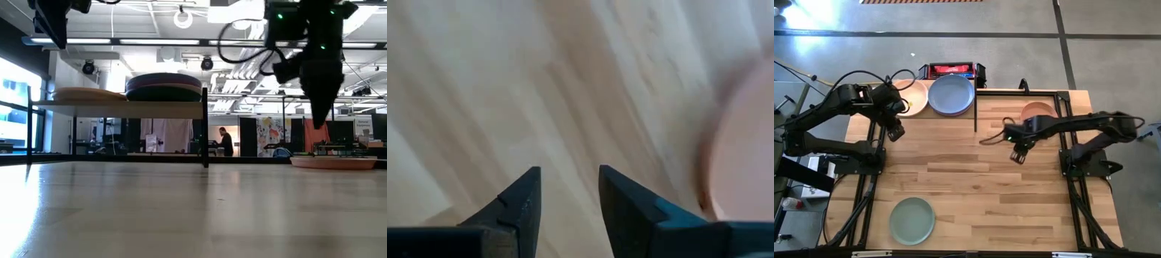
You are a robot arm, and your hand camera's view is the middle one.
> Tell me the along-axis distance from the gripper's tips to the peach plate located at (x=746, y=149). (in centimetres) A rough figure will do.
9 cm ahead.
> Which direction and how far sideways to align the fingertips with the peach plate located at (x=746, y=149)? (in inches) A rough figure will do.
Roughly 6 in to the right for the peach plate located at (x=746, y=149).
